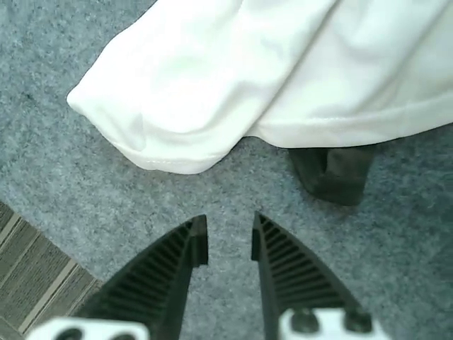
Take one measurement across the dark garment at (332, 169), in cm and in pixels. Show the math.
Real span: about 3.2 cm
Edge pixels: (331, 149), (334, 203)
Apparent span = sqrt((334 - 331)^2 + (203 - 149)^2) = 54 px
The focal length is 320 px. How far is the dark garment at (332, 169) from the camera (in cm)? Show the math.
Distance from the camera = focal length * real span / apparent span = 320 * 3.2 / 54 = 19.0 cm
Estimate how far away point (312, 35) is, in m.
0.15
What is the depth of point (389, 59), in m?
0.15
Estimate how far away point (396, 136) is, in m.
0.18
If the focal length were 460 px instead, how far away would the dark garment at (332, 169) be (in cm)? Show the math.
Distance from the camera = focal length * real span / apparent span = 460 * 3.2 / 54 = 27.3 cm
